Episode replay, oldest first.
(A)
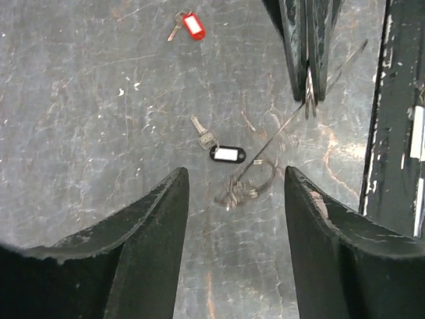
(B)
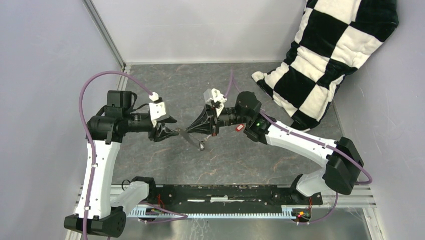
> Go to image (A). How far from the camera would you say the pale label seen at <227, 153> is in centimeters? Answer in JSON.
{"value_cm": 44.6}
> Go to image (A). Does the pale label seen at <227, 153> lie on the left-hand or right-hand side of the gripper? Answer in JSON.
{"value": "left"}
